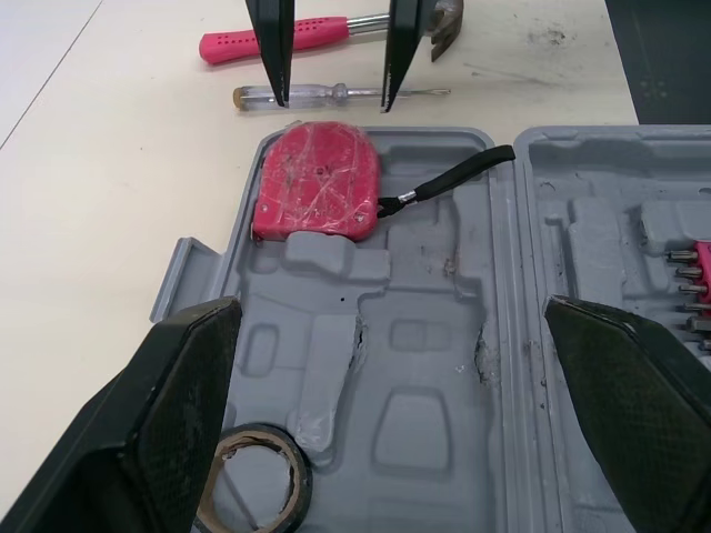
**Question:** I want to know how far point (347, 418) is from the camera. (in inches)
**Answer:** about 6.6 in

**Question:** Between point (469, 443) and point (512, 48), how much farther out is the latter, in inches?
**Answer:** about 4.5 in

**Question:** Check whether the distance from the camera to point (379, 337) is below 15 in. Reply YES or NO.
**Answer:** YES

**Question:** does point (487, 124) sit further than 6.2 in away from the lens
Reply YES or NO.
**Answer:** YES

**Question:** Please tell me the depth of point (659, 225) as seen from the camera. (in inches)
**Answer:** about 7.1 in

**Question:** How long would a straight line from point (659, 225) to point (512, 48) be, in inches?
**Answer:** about 6.0 in

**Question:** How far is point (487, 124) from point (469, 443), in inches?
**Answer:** about 6.7 in

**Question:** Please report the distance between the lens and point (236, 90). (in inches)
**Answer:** about 10.6 in

